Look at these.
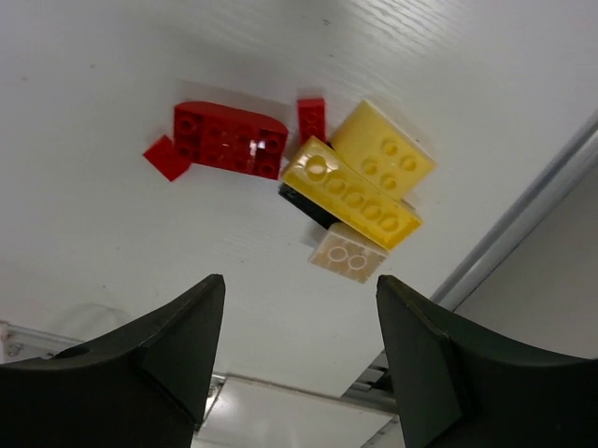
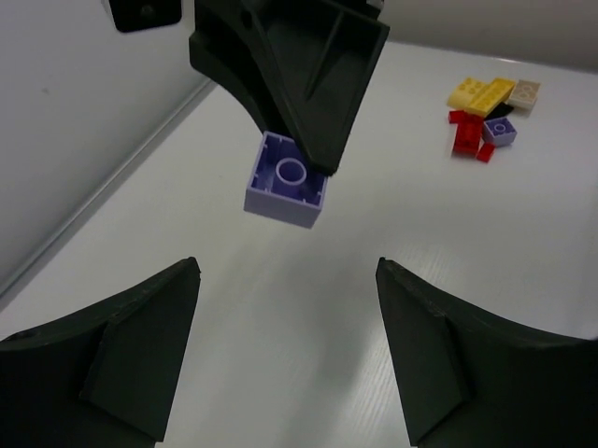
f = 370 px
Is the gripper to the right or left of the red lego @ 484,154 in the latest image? Left
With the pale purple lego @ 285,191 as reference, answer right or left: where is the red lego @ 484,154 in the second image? Right
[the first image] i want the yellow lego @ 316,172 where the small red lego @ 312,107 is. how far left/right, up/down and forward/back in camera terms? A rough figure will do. 0 centimetres to the left, then 3 centimetres up, then 1 centimetre back
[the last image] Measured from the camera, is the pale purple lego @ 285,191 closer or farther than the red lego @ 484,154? Closer
